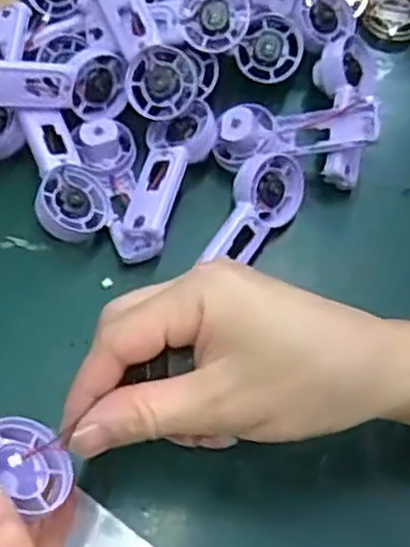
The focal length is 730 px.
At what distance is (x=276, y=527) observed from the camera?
0.352 m

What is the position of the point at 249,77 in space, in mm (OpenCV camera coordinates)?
(27, -119, 456)

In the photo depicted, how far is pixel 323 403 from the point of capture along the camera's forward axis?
0.874 ft

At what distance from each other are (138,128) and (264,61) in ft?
0.295

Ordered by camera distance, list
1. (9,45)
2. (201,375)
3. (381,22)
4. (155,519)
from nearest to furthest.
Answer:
(201,375) < (155,519) < (9,45) < (381,22)

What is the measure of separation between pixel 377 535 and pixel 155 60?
0.277 meters

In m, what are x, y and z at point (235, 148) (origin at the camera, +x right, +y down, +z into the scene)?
(0.017, -0.072, 0.430)

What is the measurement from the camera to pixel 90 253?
0.412m

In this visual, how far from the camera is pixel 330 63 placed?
0.447m

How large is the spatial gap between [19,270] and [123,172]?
8.3cm

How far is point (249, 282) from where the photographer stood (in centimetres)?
27.4

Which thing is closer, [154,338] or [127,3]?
[154,338]

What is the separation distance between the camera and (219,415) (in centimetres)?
26.7

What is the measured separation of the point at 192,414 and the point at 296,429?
0.038 m

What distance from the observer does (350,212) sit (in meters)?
0.440

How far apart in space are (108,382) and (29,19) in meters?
0.260

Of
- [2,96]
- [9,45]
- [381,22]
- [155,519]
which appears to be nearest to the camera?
[155,519]

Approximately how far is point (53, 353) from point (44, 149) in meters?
0.112

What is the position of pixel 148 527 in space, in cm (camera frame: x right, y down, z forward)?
(-2.7, 12.3, 34.8)

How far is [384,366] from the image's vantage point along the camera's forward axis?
0.906 feet

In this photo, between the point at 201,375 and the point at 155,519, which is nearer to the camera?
the point at 201,375

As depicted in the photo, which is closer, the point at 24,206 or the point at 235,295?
the point at 235,295

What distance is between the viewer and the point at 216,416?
0.267 m
